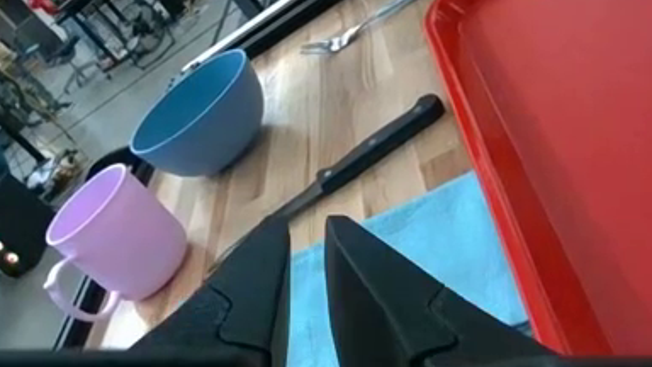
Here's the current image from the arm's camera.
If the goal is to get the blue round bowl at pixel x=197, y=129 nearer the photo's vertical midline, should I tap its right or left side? Left.
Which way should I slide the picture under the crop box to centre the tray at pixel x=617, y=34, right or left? Left.
